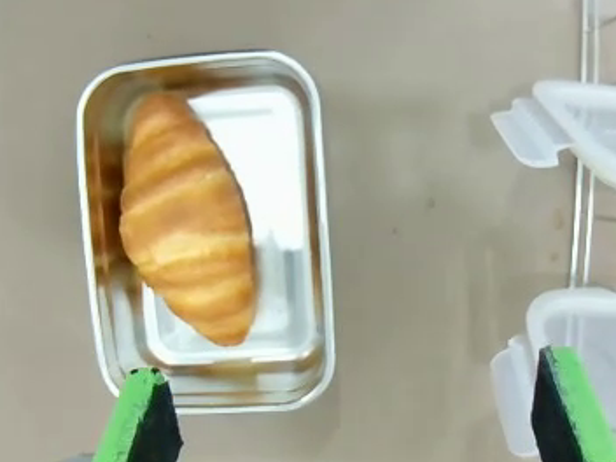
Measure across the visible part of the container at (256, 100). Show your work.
Physical span: about 13.2 cm
Opposite edges: (84, 242), (325, 227)
Span in the image = sqrt((325 - 84)^2 + (242 - 227)^2) = 241 px
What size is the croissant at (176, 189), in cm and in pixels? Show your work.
Physical span: about 13.8 cm
Opposite edges: (158, 96), (206, 338)
Span in the image = sqrt((206 - 158)^2 + (338 - 96)^2) = 247 px
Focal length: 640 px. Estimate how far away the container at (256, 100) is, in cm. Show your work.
Depth = focal length * physical span / span in the image = 640 * 13.2 / 241 = 35.1 cm
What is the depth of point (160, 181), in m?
0.326
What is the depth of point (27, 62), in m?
0.360
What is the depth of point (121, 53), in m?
0.360
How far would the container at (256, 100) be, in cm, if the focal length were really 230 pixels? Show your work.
Depth = focal length * physical span / span in the image = 230 * 13.2 / 241 = 12.6 cm
